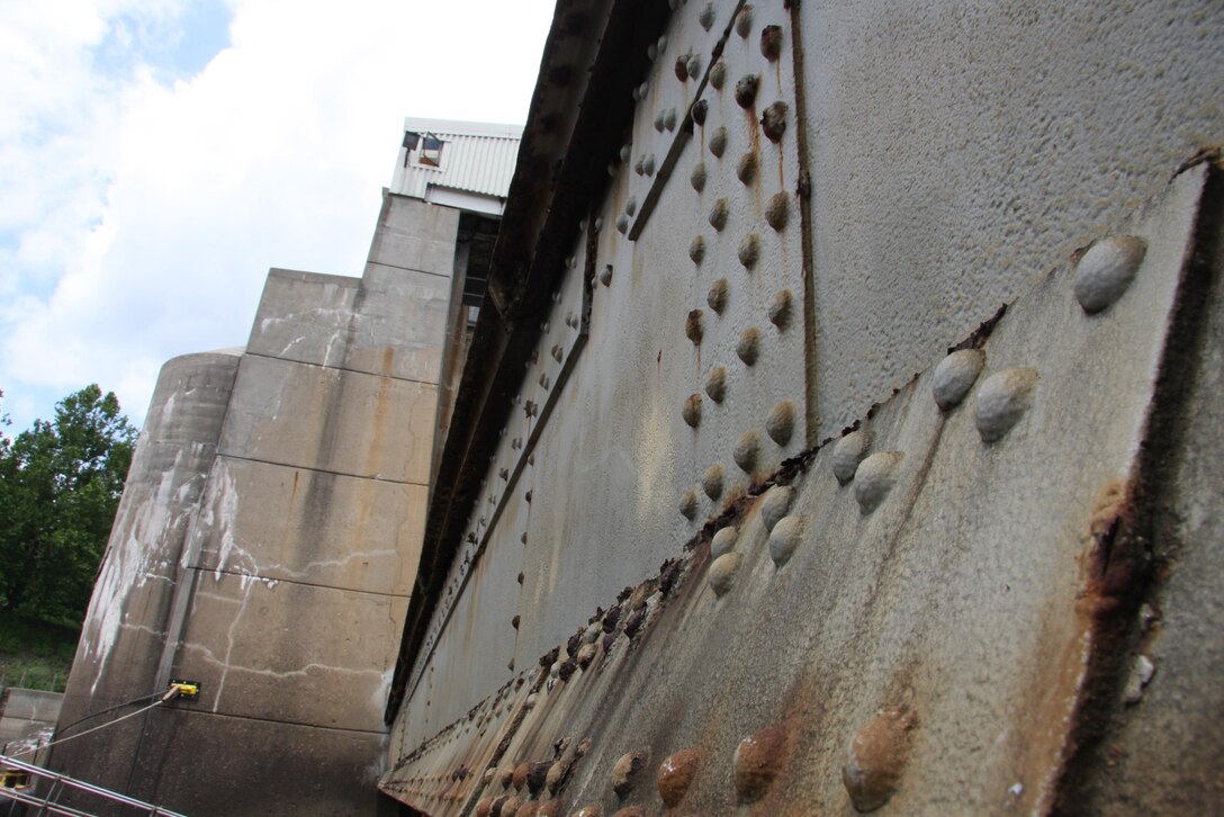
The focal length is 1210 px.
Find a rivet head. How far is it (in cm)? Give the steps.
Location: (1107, 271)
Edges: (1080, 305), (1135, 236)
Size in pixels = √((1135 − 1080)² + (305 − 236)²) = 88 px
Real size ≈ 3.7 cm
Distance from the camera = focal length × real size ÷ size in pixels = 1210 × 3.7 ÷ 88 = 50.9 cm
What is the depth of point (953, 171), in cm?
54.8
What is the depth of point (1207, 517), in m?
0.489
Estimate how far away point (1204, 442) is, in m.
0.491
